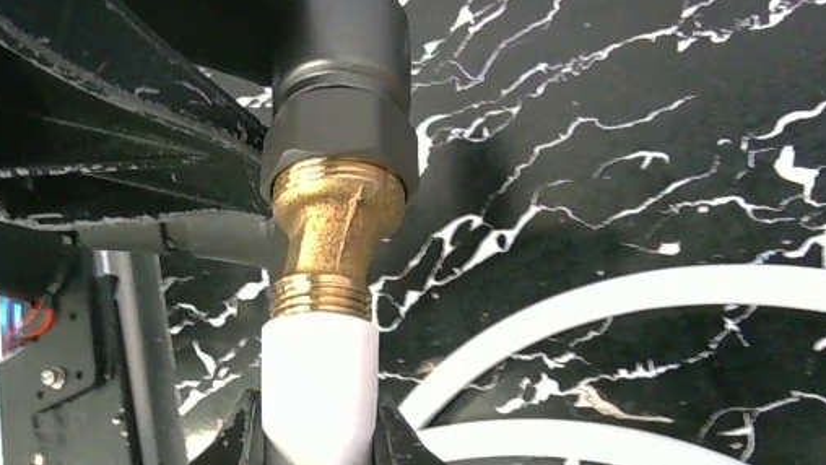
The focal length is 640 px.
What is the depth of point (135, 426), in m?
0.378
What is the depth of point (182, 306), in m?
0.373
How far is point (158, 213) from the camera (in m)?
0.155
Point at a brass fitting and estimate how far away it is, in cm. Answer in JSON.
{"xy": [335, 204], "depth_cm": 11.6}
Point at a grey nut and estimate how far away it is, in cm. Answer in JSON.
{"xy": [335, 121], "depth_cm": 11.5}
